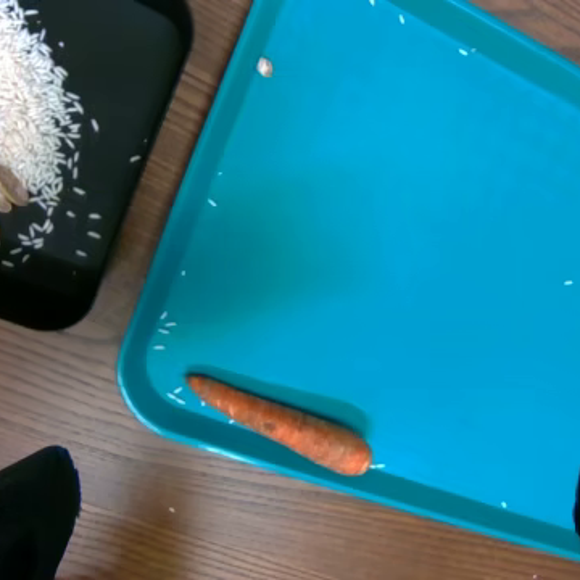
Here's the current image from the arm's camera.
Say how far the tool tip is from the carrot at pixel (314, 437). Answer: About 23.9 cm
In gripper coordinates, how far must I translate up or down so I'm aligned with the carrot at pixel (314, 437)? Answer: Down 15.4 cm
